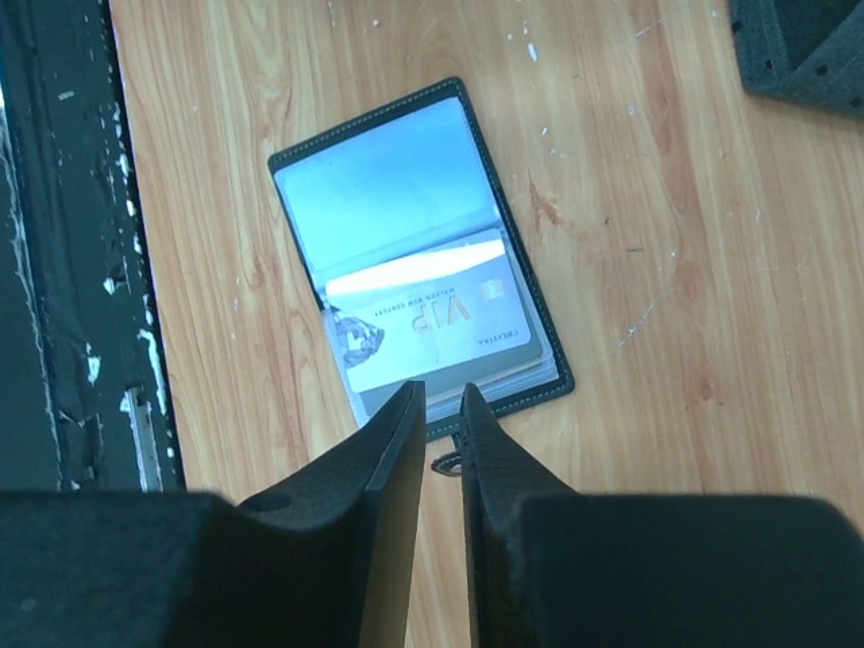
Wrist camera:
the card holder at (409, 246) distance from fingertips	13.6cm
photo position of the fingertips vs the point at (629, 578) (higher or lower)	higher
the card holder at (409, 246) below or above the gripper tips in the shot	above
